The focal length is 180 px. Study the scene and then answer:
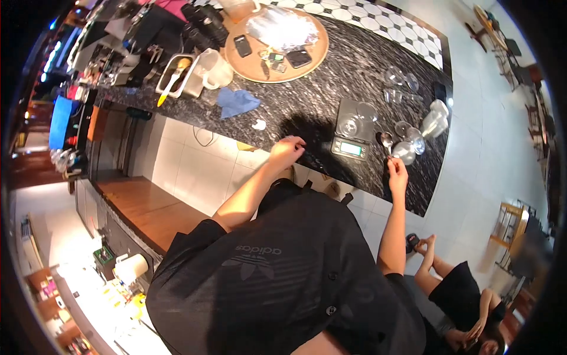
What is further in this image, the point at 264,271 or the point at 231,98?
the point at 231,98

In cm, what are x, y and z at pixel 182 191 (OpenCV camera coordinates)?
(-106.2, 10.3, 167.6)

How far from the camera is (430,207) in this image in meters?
1.334

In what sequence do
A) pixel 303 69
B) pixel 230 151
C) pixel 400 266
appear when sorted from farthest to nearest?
pixel 230 151 → pixel 303 69 → pixel 400 266

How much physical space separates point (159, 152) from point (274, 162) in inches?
73.01

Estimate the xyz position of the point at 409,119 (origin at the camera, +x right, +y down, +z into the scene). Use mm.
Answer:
(474, -236, 537)

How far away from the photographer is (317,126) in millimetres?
589

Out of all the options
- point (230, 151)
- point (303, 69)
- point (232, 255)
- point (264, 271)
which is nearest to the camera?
point (264, 271)

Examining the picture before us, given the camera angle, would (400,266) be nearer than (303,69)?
Yes

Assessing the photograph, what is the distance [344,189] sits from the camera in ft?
4.486

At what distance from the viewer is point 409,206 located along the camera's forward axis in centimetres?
56.2

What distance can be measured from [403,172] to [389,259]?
26.1 cm

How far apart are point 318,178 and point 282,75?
998mm

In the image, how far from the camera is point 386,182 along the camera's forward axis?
0.572 metres

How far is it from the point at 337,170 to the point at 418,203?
14.21 inches

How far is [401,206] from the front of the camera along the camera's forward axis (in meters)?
0.432

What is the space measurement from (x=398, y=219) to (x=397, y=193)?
0.255 ft

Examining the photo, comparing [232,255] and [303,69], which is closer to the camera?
[232,255]

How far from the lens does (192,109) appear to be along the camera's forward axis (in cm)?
64.3

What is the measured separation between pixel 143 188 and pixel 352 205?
7.342 feet

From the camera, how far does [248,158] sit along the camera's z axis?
150.3 cm

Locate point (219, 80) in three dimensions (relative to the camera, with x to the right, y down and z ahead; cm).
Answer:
(-24.5, -38.0, 57.6)

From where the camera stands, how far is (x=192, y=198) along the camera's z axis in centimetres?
164.9
